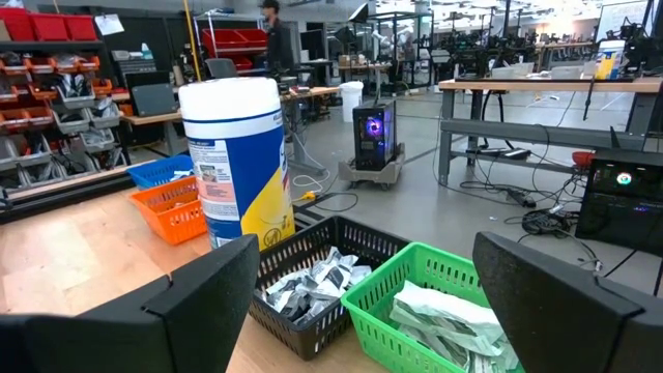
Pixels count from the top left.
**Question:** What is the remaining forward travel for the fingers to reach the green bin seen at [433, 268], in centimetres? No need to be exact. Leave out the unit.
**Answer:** 17

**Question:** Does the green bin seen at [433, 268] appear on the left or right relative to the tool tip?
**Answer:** right

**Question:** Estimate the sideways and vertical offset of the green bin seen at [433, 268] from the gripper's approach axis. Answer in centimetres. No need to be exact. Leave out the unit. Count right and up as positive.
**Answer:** (8, -13)

